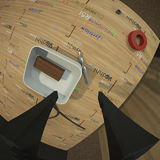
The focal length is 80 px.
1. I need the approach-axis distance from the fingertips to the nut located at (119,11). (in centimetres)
8.9 centimetres
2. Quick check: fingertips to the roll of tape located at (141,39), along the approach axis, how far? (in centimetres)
8.3 centimetres
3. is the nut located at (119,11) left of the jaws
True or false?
false
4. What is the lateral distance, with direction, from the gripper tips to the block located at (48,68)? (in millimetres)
77 millimetres to the left
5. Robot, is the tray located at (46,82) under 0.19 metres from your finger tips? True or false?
true
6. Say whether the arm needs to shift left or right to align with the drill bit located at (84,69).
right
